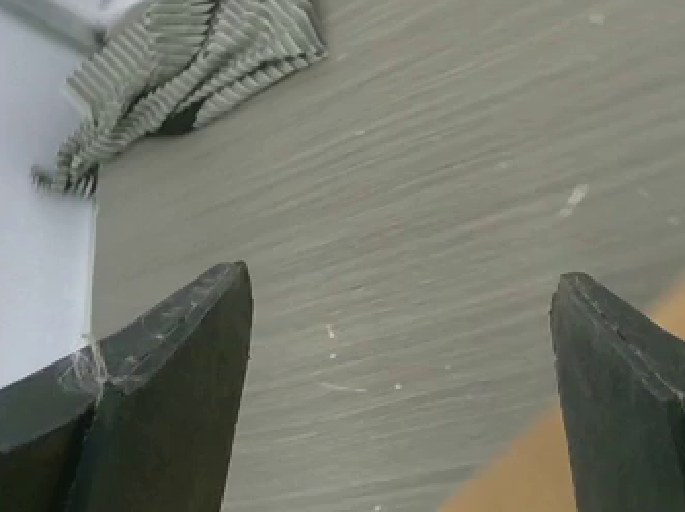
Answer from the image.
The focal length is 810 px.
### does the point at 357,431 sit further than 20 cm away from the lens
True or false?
true

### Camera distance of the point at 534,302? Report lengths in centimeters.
About 47 cm.

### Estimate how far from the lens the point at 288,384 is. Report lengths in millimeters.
The depth is 563 mm.

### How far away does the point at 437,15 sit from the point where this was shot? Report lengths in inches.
About 22 in from the camera.

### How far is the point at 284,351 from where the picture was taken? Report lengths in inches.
Roughly 23 in.

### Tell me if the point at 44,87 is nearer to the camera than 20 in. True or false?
false

